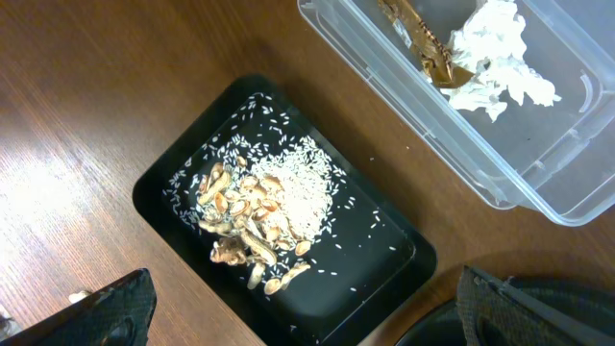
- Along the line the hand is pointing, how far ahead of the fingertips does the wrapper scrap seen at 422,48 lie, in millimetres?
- 252 mm along the approach axis.
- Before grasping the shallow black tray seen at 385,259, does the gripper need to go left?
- No
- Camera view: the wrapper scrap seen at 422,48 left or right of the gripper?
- For the wrapper scrap seen at 422,48, it's right.
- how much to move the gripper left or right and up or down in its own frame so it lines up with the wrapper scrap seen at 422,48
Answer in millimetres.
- Shift 110 mm right and 50 mm up.
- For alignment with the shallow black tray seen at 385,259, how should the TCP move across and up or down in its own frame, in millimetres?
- Go 84 mm right and 160 mm down.
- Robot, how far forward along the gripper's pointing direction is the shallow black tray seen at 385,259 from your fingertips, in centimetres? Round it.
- 19 cm in the pointing direction.
